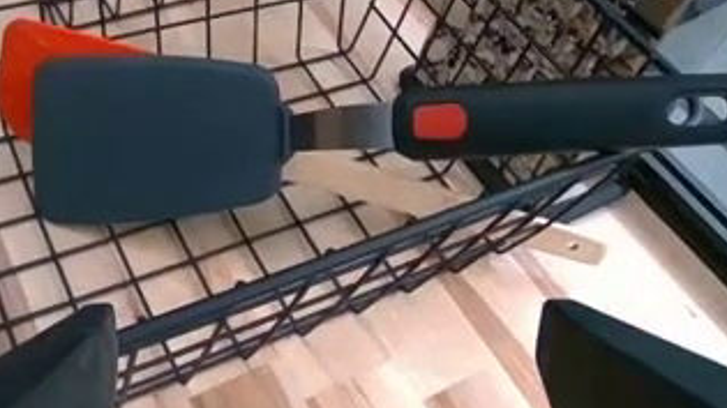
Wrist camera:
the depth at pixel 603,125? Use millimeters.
I'd estimate 259 mm.
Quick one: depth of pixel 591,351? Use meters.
It's 0.096 m away.
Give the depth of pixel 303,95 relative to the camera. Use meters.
Depth: 0.424 m.
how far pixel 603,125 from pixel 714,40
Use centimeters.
12.6 cm or so.
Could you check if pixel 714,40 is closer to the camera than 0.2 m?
No.
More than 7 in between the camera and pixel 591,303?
Yes.
